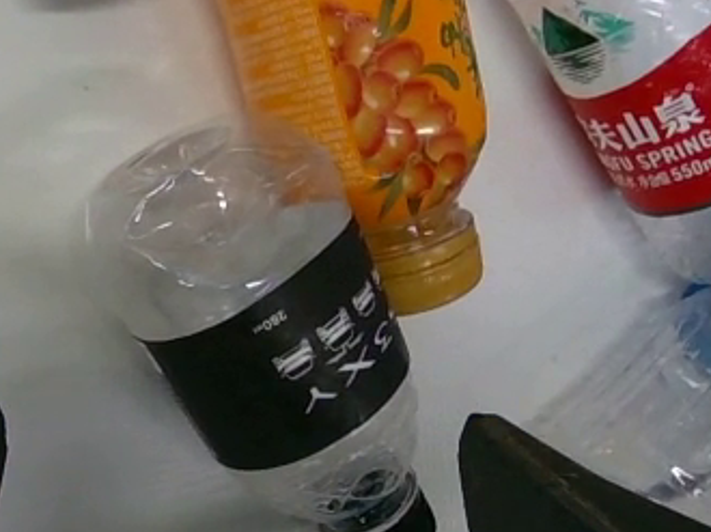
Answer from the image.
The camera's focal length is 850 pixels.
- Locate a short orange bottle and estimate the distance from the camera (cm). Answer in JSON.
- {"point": [356, 48], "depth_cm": 20.5}
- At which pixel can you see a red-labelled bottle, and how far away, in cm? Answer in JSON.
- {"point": [649, 26], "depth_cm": 26.1}
